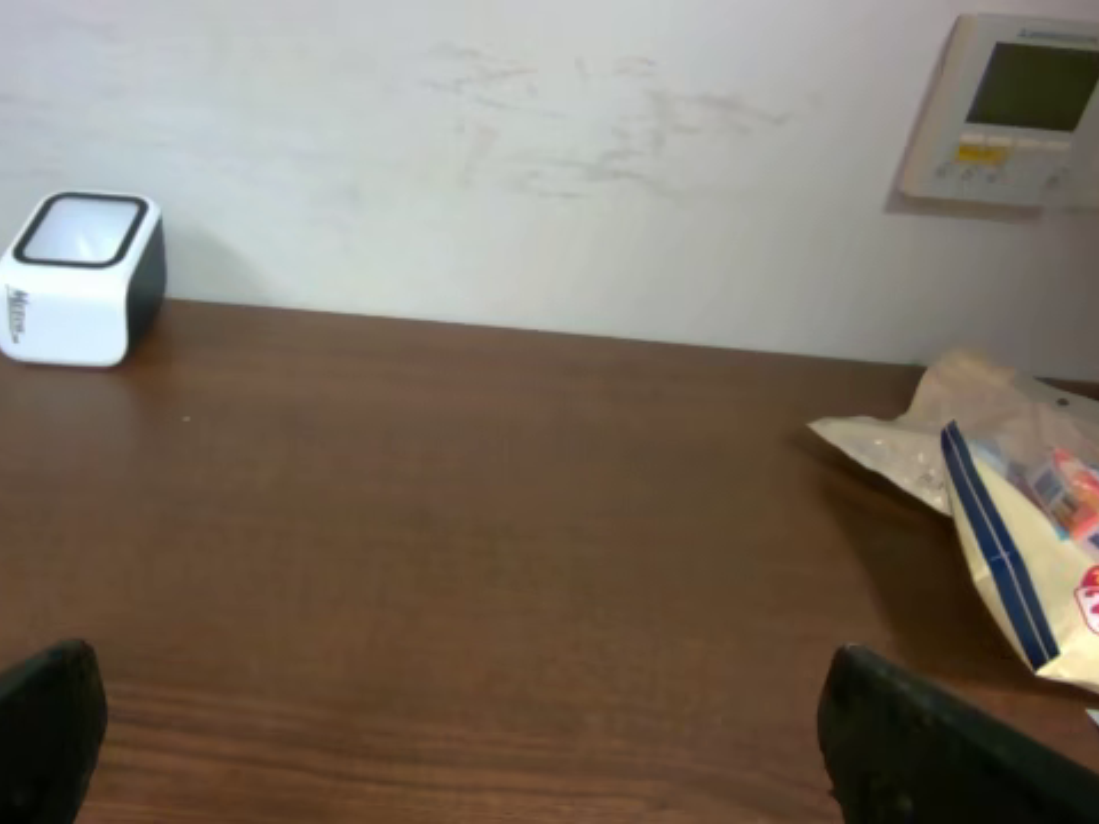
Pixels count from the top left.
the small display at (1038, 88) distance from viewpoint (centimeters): 50.8
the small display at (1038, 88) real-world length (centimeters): 7.8
